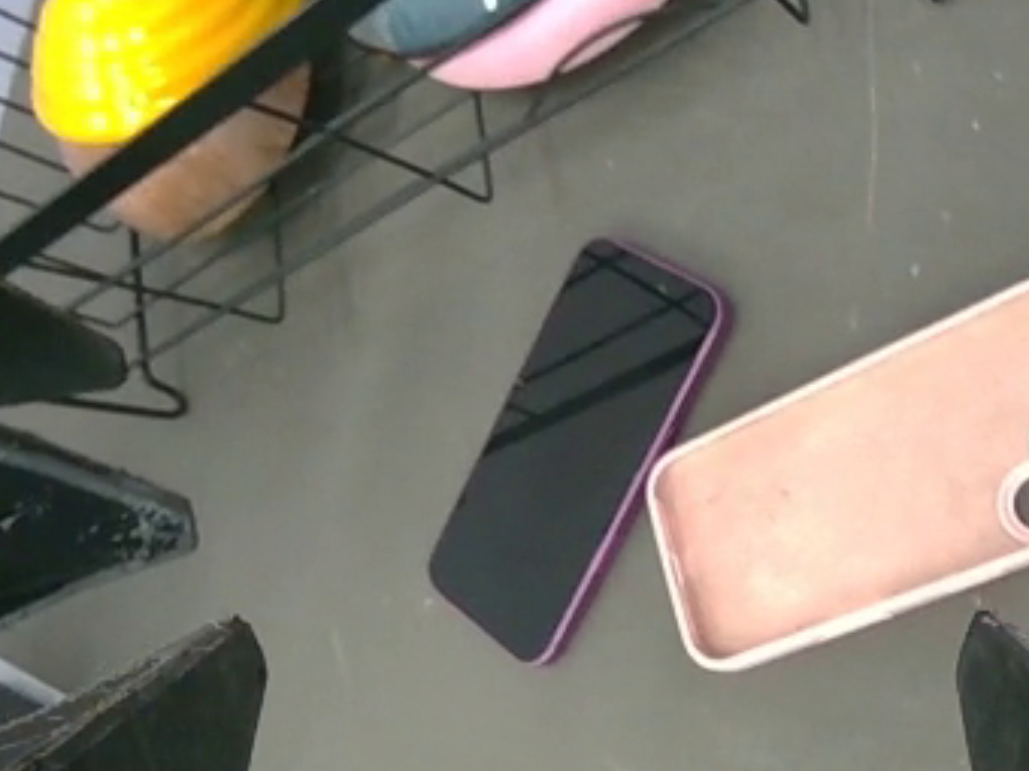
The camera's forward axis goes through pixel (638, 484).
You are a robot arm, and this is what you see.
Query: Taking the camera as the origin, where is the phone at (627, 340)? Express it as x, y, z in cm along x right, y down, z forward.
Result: (-0.4, -5.1, 42.0)
